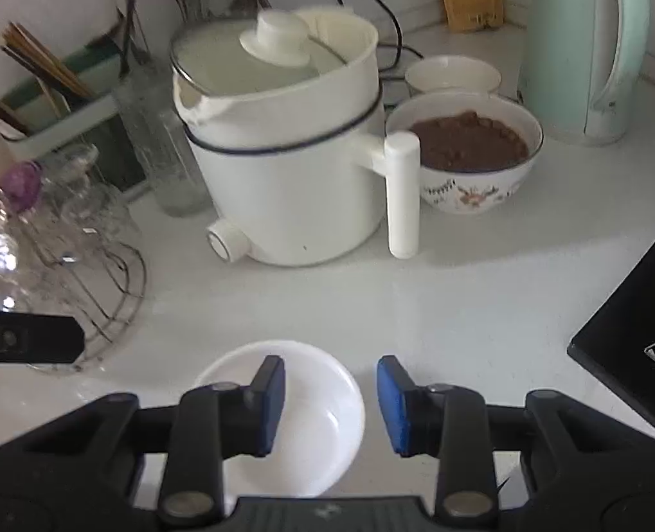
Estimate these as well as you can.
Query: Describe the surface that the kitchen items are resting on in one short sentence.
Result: They are on a smooth, white countertop.
Query: Ranking pixel column 407, row 11 and pixel column 346, row 167 by distance from the camera, which comes out farther?
Result: pixel column 407, row 11
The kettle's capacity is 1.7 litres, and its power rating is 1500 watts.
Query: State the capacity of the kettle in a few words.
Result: 1.7 litres
Query: Could you estimate how far the pale green kettle at column 588, row 35 is from the camera?
Result: around 41.1 centimeters
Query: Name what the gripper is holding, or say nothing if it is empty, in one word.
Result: Nothing
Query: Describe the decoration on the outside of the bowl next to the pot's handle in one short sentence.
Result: It has a small floral pattern on its white side.
Query: From the camera, how far is the white electric pot at column 287, row 144?
Result: around 33.0 centimeters
